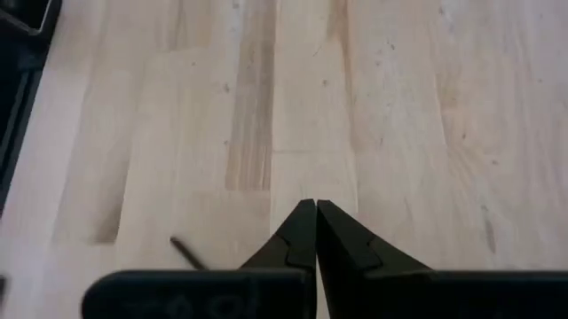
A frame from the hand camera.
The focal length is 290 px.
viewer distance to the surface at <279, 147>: 16.6 centimeters
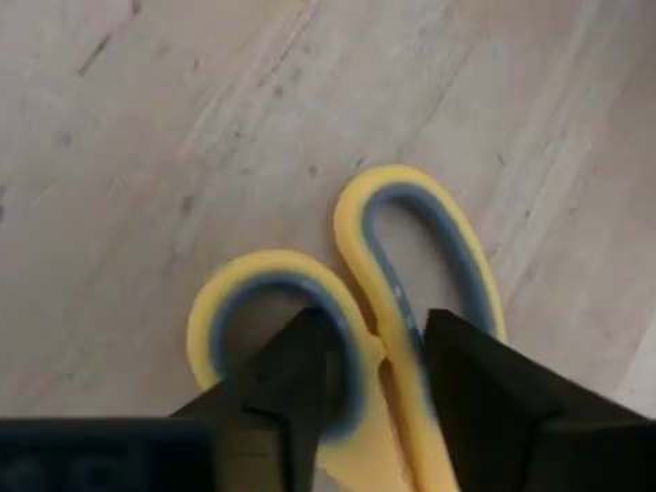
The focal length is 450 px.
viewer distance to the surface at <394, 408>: 10.1 centimeters
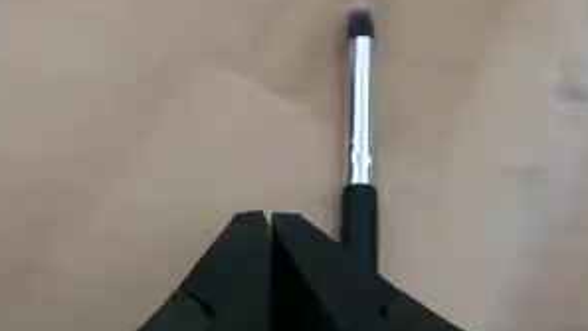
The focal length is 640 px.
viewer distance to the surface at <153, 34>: 11.4 centimeters
